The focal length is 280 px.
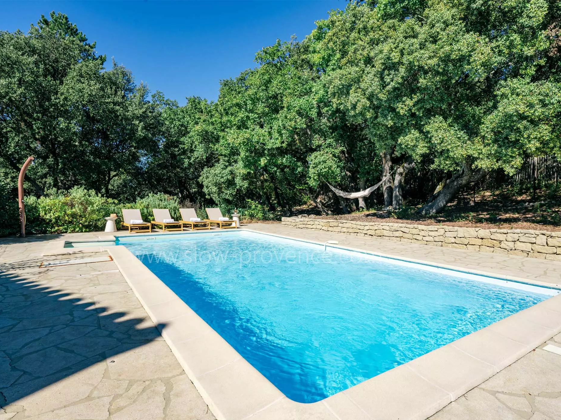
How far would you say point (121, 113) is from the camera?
1661 centimetres

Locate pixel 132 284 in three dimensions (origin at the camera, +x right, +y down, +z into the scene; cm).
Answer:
(-230, 116, 439)

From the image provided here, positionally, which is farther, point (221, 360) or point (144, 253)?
point (144, 253)

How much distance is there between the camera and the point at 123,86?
18571mm

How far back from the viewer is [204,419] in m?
1.75

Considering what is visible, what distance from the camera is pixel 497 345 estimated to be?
2.72m

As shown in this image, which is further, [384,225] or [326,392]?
[384,225]

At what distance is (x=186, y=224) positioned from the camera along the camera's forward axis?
13813 millimetres

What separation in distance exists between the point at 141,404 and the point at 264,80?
49.3ft

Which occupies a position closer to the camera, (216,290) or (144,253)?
(216,290)

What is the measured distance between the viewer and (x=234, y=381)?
6.86 feet

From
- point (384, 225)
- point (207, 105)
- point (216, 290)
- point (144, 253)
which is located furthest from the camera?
point (207, 105)

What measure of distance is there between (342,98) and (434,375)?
10575 millimetres

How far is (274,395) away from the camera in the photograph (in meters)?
1.95

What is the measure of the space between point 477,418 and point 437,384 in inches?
11.8

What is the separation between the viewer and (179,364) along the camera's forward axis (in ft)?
7.75

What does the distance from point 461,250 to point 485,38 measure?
20.2ft

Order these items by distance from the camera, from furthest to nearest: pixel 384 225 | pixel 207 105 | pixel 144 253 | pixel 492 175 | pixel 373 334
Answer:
pixel 207 105 → pixel 492 175 → pixel 384 225 → pixel 144 253 → pixel 373 334

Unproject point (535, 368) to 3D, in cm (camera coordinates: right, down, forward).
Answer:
(216, 135, 241)

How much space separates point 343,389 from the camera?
2802 mm

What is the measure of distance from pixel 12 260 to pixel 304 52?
1681cm

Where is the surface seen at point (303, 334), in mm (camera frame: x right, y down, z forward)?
(312, 1681, 3824)

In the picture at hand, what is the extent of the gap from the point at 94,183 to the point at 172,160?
217 inches
